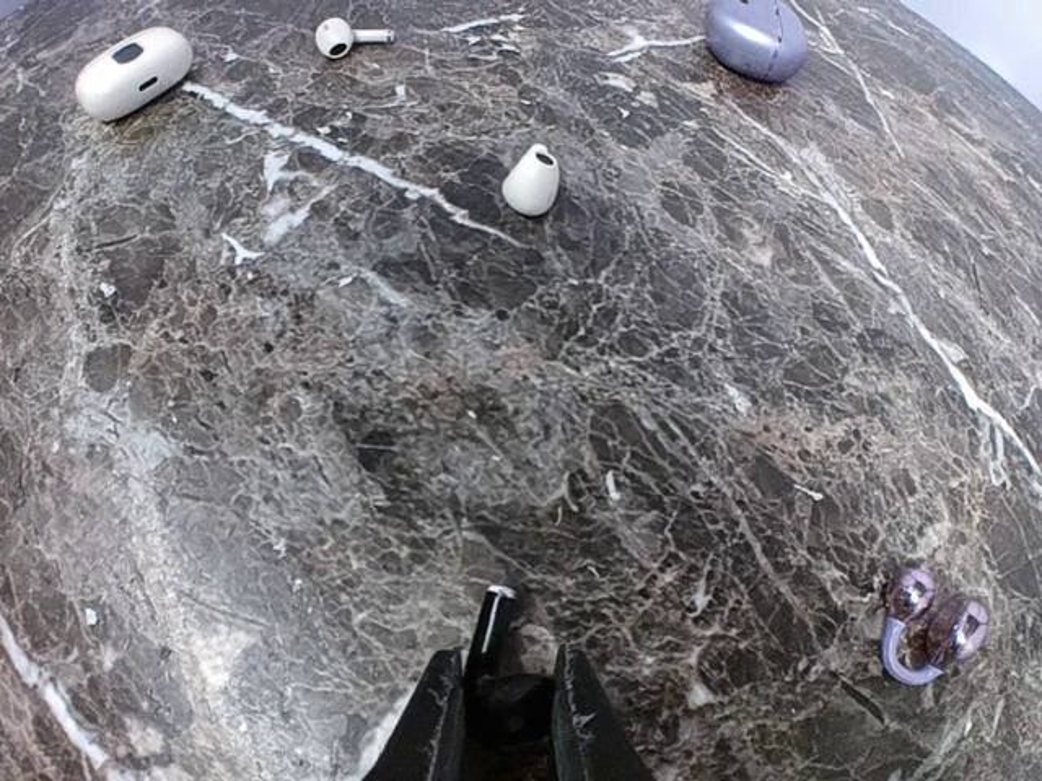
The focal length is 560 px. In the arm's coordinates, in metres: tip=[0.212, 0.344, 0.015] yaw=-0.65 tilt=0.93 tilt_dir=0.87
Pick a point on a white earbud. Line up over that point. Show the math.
White earbud: pixel (334, 36)
Spot straight below the gripper: (505, 674)
Gap right in the picture: about -0.069 m
Gap up in the picture: about 0.215 m
Picture right, in the arm's axes = (cos(yaw), sin(yaw)) = (cos(-0.65), sin(-0.65)) = (0.796, -0.605)
Picture up, in the arm's axes = (-sin(yaw), cos(yaw)) = (0.605, 0.796)
Move = gap right * picture right + gap up * picture up = -0.069 * (0.796, -0.605) + 0.215 * (0.605, 0.796) = (0.075, 0.213) m
Goal = tip + move = (0.212, 0.344) + (0.075, 0.213) = (0.287, 0.557) m
Length of the move = sqrt(0.075^2 + 0.213^2) = 0.226 m
Already lined up (within 0.02 m)? 0.226 >= 0.02, so no
